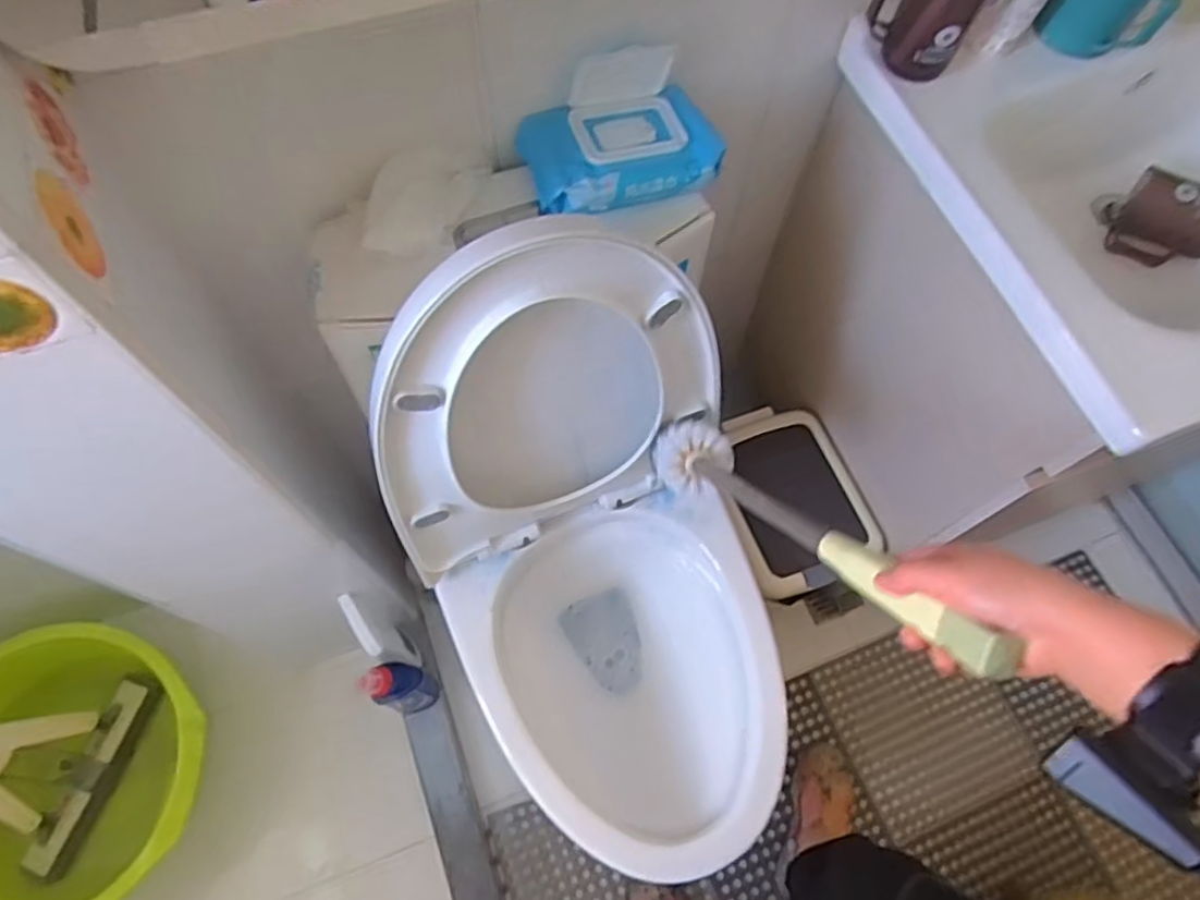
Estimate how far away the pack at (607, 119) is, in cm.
65.5
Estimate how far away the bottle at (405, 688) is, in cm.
109.4
